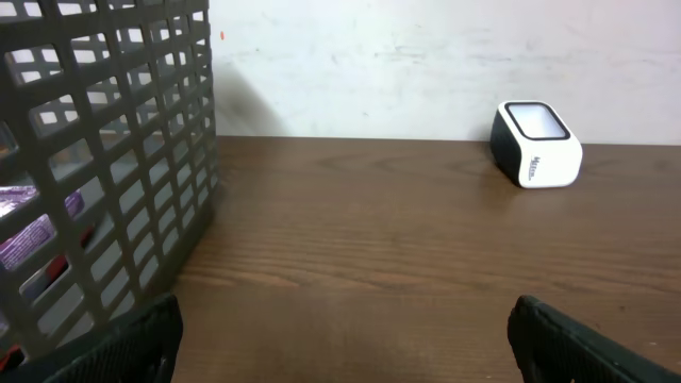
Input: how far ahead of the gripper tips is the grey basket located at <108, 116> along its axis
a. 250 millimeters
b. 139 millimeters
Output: b.
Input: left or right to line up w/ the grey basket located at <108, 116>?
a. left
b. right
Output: a.
